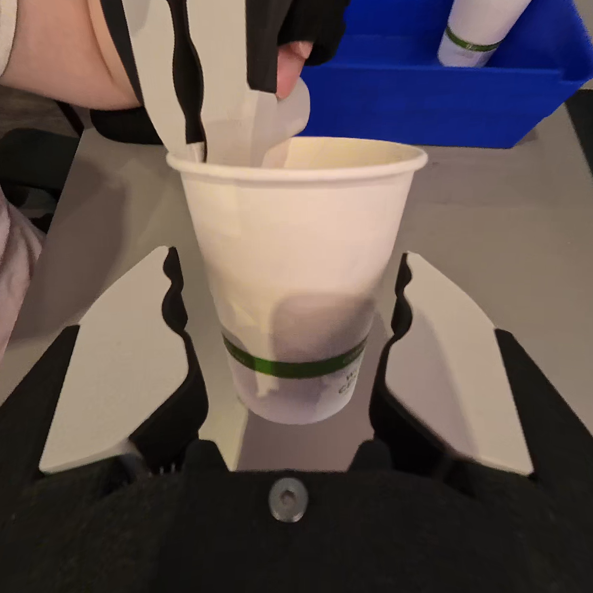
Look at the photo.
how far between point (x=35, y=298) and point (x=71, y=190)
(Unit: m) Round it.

Approximately 0.12 m.

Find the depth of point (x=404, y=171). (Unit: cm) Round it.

Approximately 9 cm.

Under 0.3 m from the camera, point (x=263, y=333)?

Yep.

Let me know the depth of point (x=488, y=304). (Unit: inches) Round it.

Approximately 12 in.

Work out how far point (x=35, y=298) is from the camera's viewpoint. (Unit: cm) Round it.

Approximately 30 cm.

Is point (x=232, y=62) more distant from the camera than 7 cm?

Yep.

